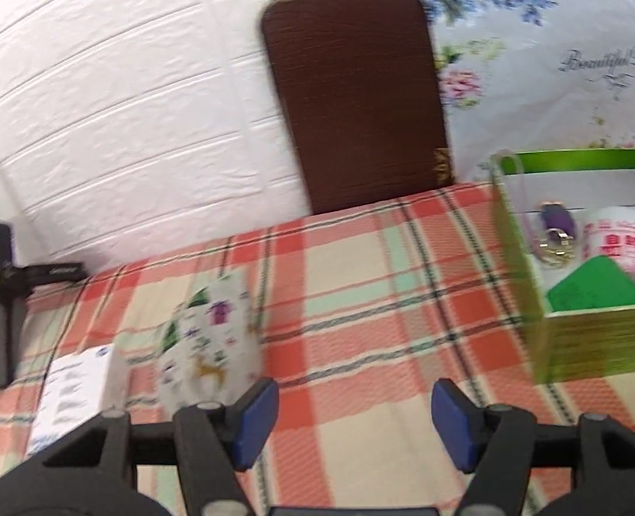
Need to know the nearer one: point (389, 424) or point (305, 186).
point (389, 424)

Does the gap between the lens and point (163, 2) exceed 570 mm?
no

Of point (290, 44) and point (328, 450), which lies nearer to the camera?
point (328, 450)

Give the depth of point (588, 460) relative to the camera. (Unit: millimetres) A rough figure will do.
63

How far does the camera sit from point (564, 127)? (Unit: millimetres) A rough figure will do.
452

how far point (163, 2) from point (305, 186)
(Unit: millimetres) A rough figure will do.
262

